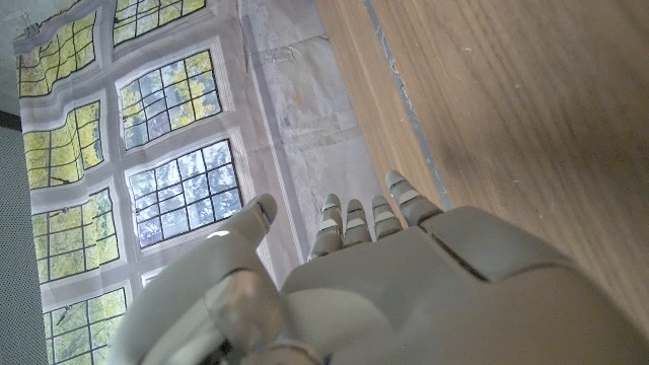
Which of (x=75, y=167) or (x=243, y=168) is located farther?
(x=75, y=167)

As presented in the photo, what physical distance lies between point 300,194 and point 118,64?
0.606 metres

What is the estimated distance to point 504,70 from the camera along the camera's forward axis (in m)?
0.123

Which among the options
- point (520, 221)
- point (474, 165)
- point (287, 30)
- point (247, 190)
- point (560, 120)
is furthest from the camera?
point (287, 30)

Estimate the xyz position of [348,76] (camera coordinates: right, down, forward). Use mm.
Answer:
(60, -212, 464)

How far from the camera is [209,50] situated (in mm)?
572

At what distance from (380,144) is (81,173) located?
2.561 ft

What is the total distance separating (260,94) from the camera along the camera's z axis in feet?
1.784

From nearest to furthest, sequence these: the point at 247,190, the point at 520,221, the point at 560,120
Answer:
1. the point at 560,120
2. the point at 520,221
3. the point at 247,190

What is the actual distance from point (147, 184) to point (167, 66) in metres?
0.282

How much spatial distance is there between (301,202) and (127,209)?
0.433m

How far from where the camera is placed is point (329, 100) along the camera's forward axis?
1.751 ft

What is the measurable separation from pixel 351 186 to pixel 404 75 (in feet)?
0.949

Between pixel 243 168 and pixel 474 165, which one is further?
pixel 243 168

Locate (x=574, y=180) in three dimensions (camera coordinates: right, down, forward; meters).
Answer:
(0.120, -0.003, 0.106)

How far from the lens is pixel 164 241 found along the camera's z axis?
523 millimetres

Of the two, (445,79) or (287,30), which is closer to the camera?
(445,79)

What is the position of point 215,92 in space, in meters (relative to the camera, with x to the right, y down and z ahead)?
(-0.254, -0.215, 0.552)

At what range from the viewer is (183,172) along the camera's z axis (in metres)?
0.537

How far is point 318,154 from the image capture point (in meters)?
0.517

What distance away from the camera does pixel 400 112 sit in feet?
0.889

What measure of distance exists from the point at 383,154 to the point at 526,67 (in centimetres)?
28.3

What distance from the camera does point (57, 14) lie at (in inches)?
27.33
